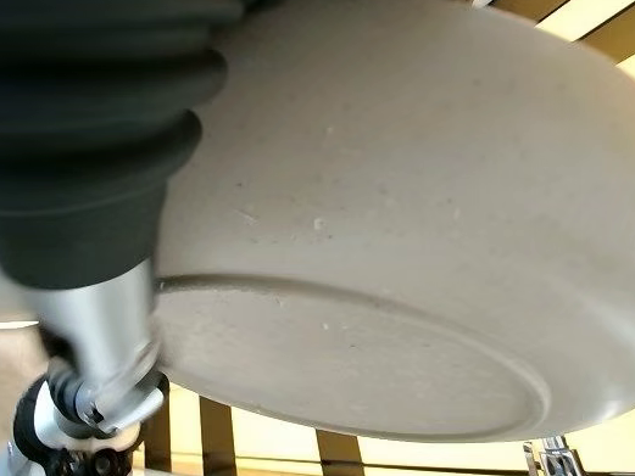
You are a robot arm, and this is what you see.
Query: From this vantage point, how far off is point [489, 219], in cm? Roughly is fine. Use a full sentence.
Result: The estimated depth of point [489, 219] from the camera is 9 centimetres.
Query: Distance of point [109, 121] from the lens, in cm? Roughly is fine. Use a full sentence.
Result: The range from the camera to point [109, 121] is 6 centimetres.
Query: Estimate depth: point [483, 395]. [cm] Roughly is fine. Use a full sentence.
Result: The distance from the camera to point [483, 395] is 15 centimetres.
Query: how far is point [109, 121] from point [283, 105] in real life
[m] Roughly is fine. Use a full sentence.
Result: From point [283, 105] to point [109, 121] it is 0.03 metres.
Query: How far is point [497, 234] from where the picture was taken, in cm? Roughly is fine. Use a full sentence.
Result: Point [497, 234] appears at a camera distance of 9 centimetres.
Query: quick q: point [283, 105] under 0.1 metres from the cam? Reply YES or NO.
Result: YES
